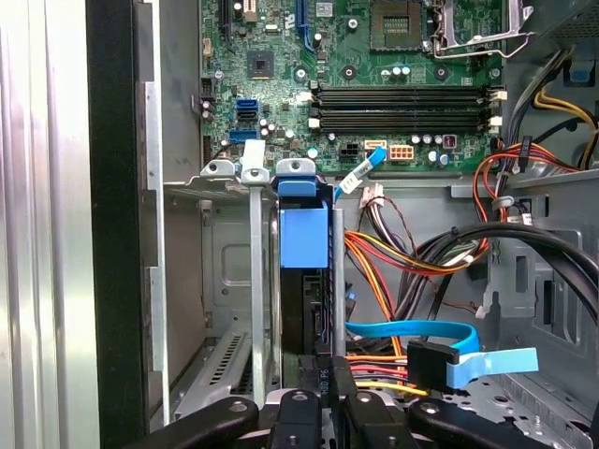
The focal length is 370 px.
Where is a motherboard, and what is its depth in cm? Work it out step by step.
Location: (331, 79)
Edge pixels: (201, 87), (493, 87)
Size in pixels = 493 − 201 = 292 px
True size ≈ 23.0 cm
Depth = focal length × true size / size in pixels = 370 × 23.0 / 292 = 29.1 cm
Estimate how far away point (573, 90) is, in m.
0.310
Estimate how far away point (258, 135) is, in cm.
30.1
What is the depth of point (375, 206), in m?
0.298
